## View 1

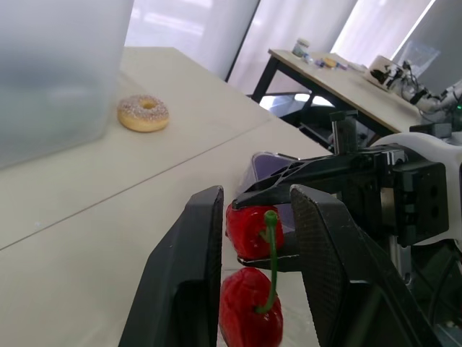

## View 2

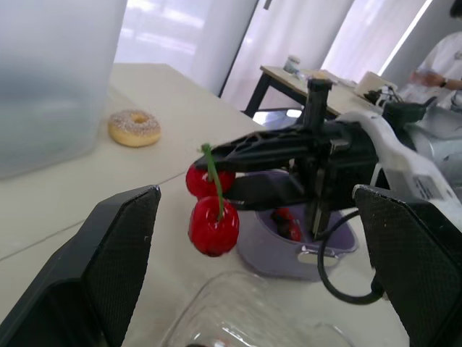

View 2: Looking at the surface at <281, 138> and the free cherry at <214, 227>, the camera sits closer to the free cherry at <214, 227>.
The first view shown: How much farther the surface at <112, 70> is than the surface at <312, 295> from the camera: 279 millimetres.
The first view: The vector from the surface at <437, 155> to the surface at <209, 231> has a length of 131 millimetres.
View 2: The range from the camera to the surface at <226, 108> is 763 millimetres.
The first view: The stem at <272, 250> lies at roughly 109 millimetres from the camera.
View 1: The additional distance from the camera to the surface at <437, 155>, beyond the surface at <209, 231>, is 72 millimetres.
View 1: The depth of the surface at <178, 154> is 464 millimetres.
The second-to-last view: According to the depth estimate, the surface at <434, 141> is 146 millimetres from the camera.
